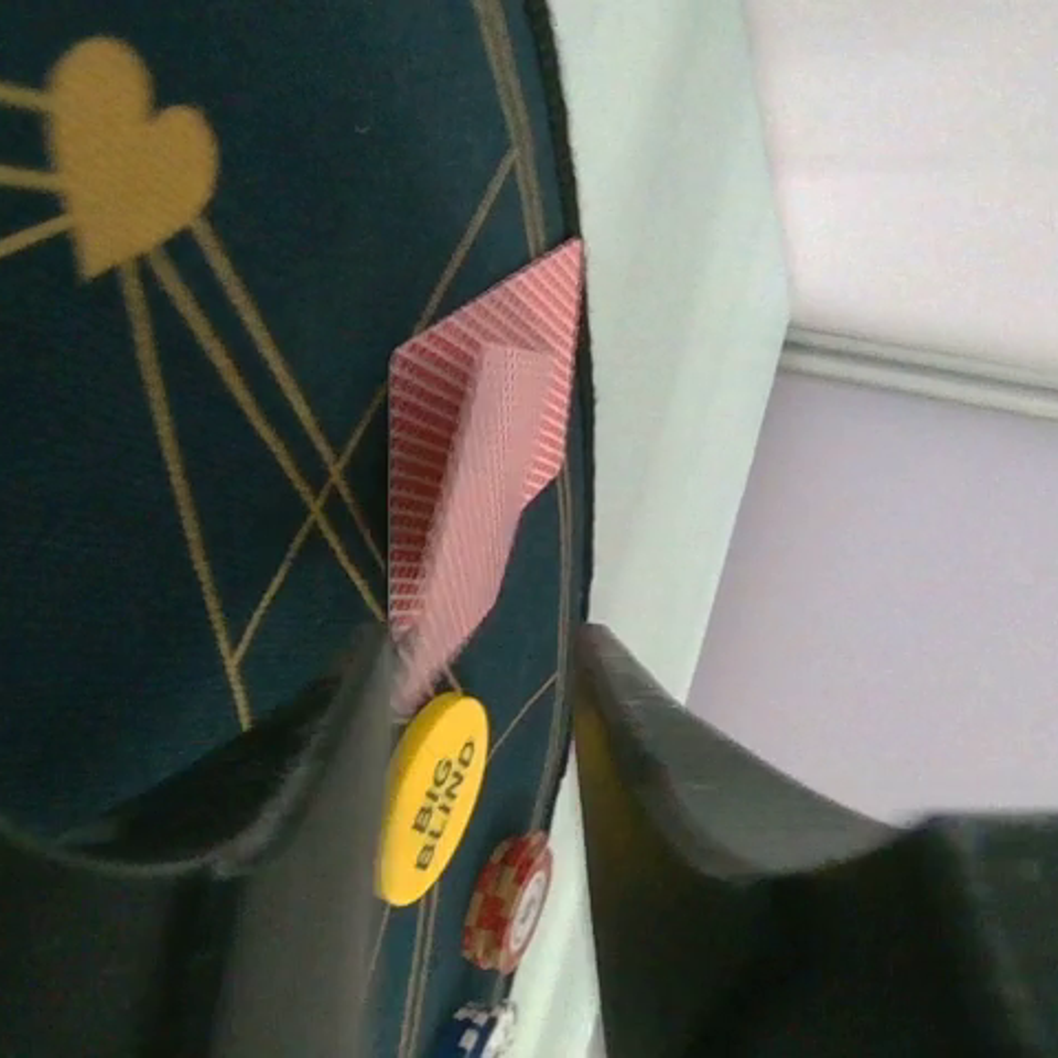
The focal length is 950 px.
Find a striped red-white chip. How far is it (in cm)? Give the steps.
Pixel: (516, 880)
Endpoints: (486, 969), (527, 834)
Size in pixels = sqrt((527 - 486)**2 + (969 - 834)**2) = 141 px
Actual size ~ 4.2 cm
Distance = focal length * actual size / size in pixels = 950 * 4.2 / 141 = 28.3 cm
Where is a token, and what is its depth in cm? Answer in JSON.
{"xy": [437, 765], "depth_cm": 21.7}
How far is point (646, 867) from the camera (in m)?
0.060
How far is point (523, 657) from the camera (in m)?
0.268
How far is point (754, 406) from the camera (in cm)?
59.3
